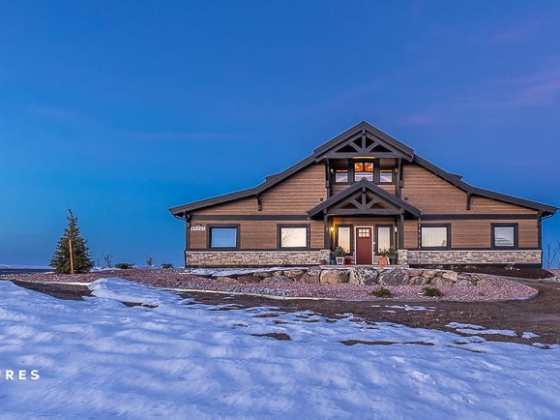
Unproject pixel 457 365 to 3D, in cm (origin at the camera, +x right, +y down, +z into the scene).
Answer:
(199, 174, 495)

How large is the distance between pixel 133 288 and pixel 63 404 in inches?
342

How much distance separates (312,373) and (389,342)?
6.89 ft

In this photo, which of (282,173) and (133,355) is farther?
(282,173)

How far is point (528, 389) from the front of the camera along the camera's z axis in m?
4.11

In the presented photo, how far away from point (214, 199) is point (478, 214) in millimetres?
13152

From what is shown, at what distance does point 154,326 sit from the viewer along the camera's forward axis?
722cm

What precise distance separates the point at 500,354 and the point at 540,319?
441cm

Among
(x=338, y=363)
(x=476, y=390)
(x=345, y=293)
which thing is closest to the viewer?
(x=476, y=390)

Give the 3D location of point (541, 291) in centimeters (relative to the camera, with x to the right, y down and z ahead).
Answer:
(869, 275, 1431)

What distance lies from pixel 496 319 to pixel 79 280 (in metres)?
11.9

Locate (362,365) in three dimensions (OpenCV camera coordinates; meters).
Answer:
(0.90, 1.68, 4.96)

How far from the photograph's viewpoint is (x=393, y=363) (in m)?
5.03

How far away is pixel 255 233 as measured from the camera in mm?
23818

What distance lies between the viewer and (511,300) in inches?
491

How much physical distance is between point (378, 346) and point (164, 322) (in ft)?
11.3

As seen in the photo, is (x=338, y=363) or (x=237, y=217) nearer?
(x=338, y=363)

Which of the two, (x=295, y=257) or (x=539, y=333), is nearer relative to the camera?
(x=539, y=333)

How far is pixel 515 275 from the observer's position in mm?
19528

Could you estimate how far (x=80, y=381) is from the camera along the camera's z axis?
14.6 feet

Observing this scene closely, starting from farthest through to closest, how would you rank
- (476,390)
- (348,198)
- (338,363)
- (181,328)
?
(348,198)
(181,328)
(338,363)
(476,390)

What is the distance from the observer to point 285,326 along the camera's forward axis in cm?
763

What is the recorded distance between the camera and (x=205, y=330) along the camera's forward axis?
7.03 meters
